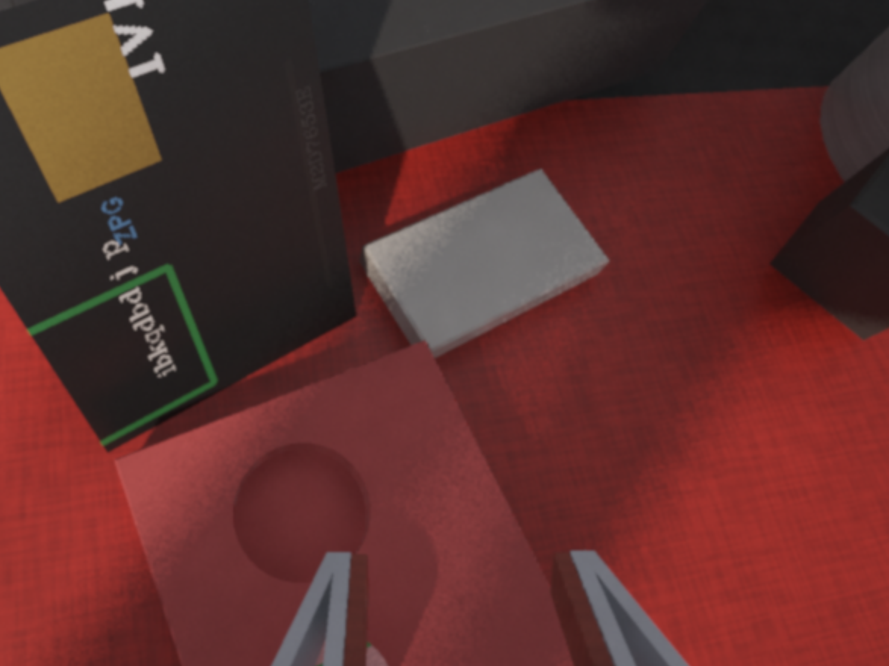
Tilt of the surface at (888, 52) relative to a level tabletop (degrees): 90
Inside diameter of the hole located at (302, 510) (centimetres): 3.2
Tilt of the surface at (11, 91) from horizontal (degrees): 66
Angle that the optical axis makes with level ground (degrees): 63
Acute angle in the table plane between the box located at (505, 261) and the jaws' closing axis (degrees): 30
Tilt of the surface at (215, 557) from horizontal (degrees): 0
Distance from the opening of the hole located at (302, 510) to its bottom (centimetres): 0.7
